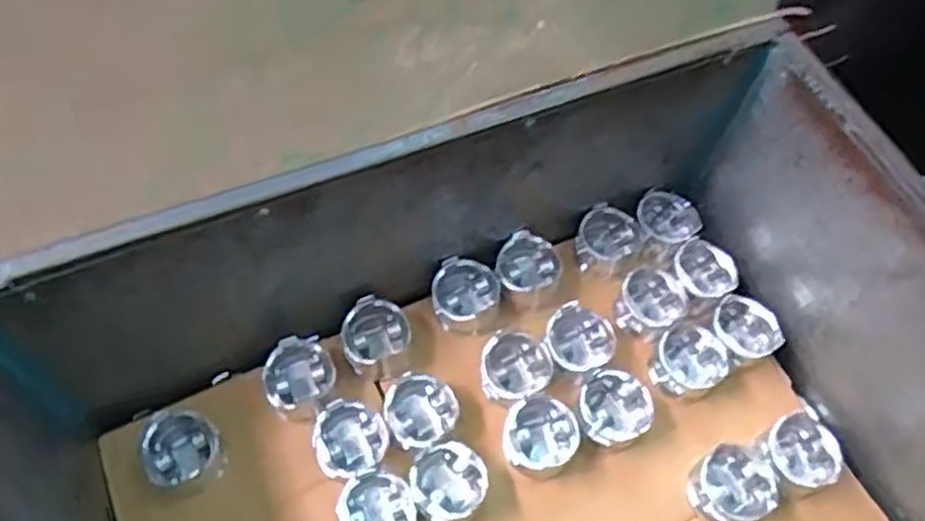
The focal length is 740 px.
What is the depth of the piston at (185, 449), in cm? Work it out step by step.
Endpoints: (138, 449), (221, 449)
Real size ≈ 8.3 cm
Size in the image = 221 − 138 = 83 px
Depth = focal length × real size ÷ size in the image = 740 × 8.3 ÷ 83 = 74.0 cm
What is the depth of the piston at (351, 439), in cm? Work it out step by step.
Endpoints: (346, 399), (346, 479)
Real size ≈ 8.0 cm
Size in the image = 479 − 399 = 80 px
Depth = focal length × real size ÷ size in the image = 740 × 8.0 ÷ 80 = 74.0 cm
